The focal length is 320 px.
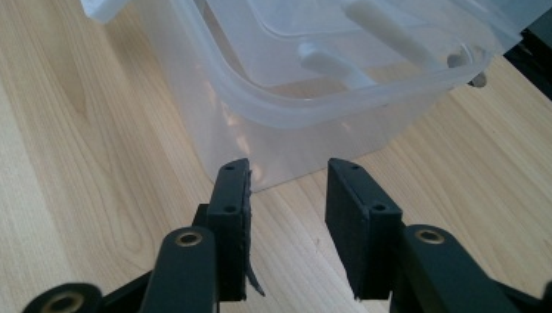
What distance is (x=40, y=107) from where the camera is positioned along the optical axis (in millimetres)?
211

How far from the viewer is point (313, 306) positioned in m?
0.200

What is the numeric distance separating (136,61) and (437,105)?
0.290 meters

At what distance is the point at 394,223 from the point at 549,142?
0.394 metres

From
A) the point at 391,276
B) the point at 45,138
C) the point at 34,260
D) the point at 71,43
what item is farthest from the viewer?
the point at 71,43

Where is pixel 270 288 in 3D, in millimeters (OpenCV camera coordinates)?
(-3, 82, 198)

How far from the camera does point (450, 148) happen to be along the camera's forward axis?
1.013ft

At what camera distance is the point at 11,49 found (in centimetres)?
22.6

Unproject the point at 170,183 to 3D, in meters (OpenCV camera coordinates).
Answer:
(-0.071, 0.018, 0.211)

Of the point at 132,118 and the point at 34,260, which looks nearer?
the point at 34,260

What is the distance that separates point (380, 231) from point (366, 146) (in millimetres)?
191

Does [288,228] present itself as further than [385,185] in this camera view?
No

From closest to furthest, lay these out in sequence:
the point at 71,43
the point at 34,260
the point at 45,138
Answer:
1. the point at 34,260
2. the point at 45,138
3. the point at 71,43

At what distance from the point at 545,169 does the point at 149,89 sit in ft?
1.264

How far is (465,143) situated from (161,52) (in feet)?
0.949

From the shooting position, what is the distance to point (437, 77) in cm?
19.4

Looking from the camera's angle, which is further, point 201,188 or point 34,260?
point 201,188

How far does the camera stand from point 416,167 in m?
0.284

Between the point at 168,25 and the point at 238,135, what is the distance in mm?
93

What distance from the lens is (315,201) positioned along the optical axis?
23.7 cm

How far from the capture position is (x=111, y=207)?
0.192 meters

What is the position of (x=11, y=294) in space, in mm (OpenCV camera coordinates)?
(-136, 71, 156)

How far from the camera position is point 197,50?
0.150m
